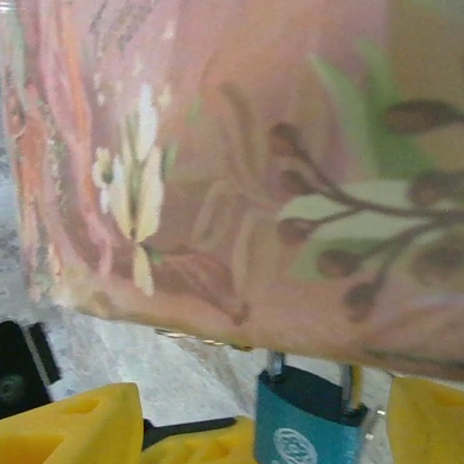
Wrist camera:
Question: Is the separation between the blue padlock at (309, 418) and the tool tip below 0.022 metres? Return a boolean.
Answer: True

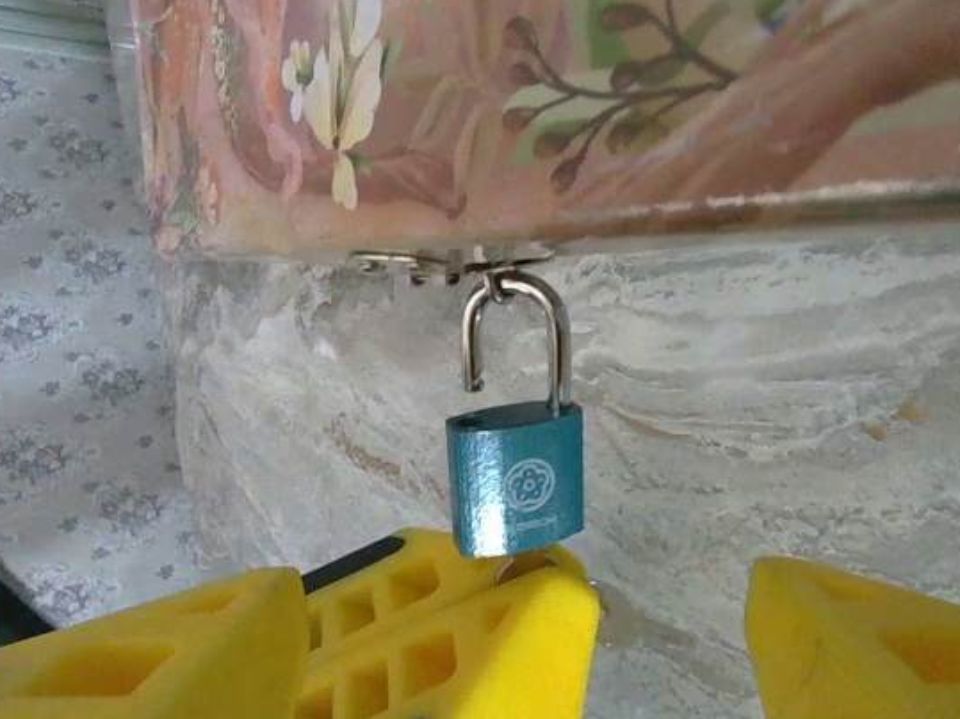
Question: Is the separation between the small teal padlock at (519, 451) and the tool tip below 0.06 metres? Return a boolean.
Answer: True

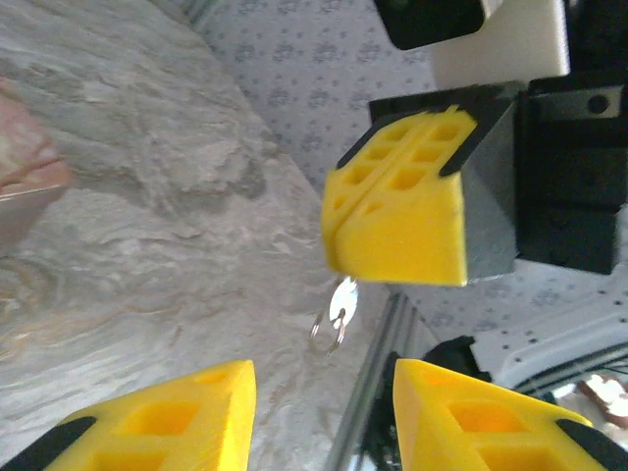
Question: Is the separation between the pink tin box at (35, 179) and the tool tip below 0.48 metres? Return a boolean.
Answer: True

